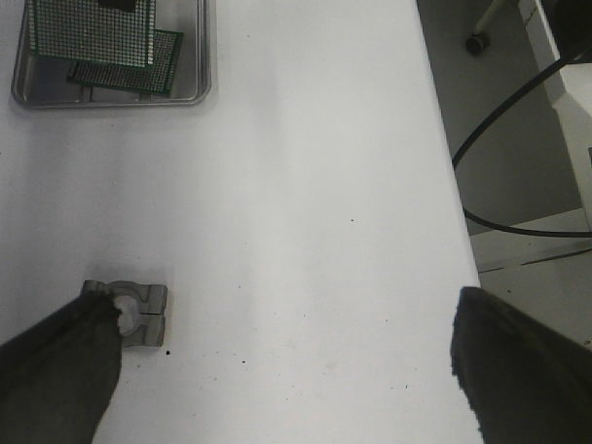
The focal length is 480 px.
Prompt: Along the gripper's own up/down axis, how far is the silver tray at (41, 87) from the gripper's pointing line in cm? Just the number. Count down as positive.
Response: -3.2

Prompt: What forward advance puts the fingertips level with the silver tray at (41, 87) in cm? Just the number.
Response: 29.5

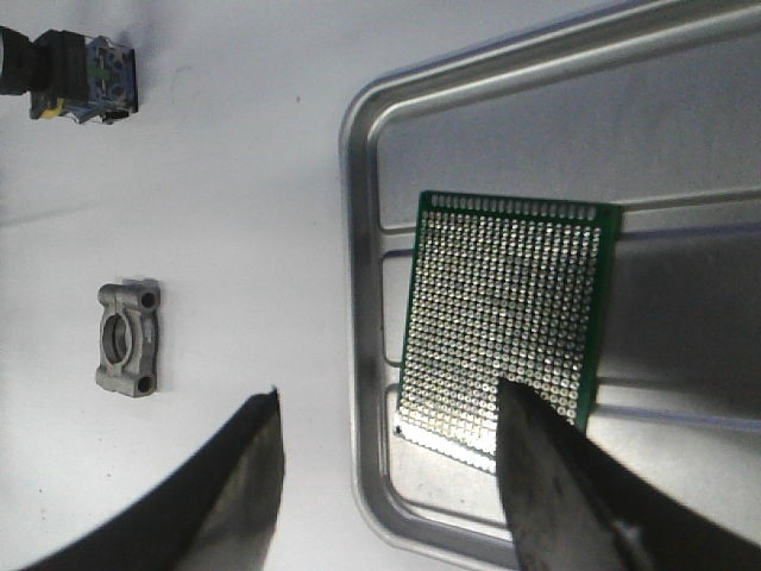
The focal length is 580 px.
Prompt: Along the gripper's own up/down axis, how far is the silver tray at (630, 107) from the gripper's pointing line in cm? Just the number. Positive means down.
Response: -5.8

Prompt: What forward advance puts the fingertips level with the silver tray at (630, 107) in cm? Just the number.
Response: 5.7

